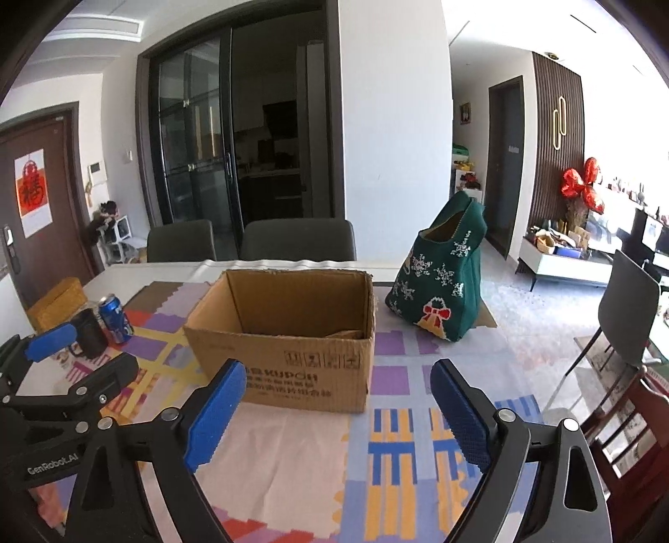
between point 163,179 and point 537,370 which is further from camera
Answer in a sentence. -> Point 163,179 is the farther one.
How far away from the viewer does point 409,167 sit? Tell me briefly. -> 1.27 m.
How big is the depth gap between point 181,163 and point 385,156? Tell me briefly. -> Roughly 0.23 m.
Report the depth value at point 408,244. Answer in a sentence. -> Point 408,244 sits about 1.51 m away.
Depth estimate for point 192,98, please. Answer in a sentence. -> Point 192,98 sits about 1.22 m away.
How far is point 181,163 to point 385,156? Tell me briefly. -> Around 1.45 m, point to point.
